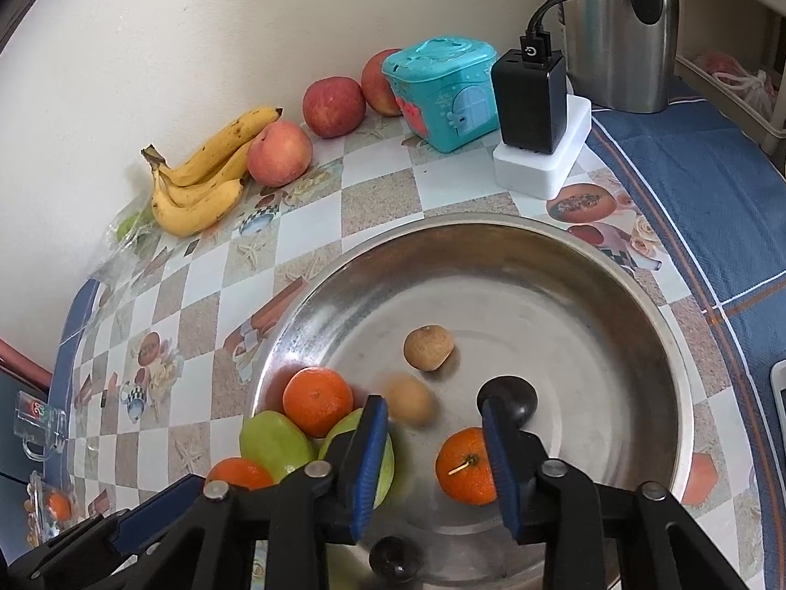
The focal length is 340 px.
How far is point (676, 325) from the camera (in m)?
0.162
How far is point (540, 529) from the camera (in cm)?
6.4
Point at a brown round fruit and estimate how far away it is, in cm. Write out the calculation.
Location: (428, 346)
Edges: (411, 366), (443, 327)
Size in the image = √((443 − 411)² + (366 − 327)²) = 50 px
Real size ≈ 2.6 cm
Distance = focal length × real size / size in the image = 340 × 2.6 / 50 = 17.7 cm
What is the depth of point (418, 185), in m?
0.262
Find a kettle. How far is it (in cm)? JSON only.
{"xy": [628, 60], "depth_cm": 21.3}
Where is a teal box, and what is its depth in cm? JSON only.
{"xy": [440, 80], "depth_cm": 20.6}
